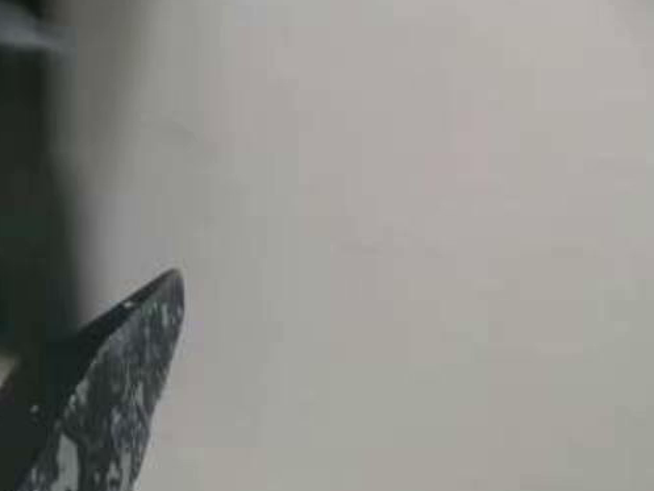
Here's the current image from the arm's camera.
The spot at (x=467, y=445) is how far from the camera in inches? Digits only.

15.7

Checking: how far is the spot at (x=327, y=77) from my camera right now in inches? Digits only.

14.7

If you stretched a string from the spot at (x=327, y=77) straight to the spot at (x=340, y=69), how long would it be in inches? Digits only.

0.3

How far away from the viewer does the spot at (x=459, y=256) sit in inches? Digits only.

15.0

